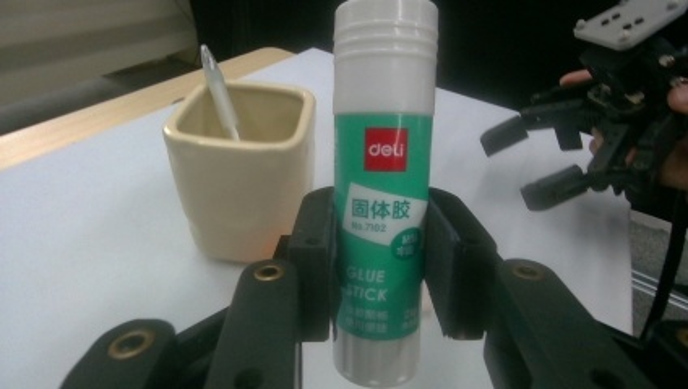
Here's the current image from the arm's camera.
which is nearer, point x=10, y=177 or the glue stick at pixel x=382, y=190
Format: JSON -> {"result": "glue stick at pixel x=382, y=190"}
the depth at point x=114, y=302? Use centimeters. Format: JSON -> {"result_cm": 22.9}
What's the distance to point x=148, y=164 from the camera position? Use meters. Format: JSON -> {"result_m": 0.336}
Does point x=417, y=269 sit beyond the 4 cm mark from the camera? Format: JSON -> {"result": true}
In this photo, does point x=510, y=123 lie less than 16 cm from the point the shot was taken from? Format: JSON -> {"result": false}
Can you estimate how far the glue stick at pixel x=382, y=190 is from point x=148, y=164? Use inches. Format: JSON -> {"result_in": 12.8}
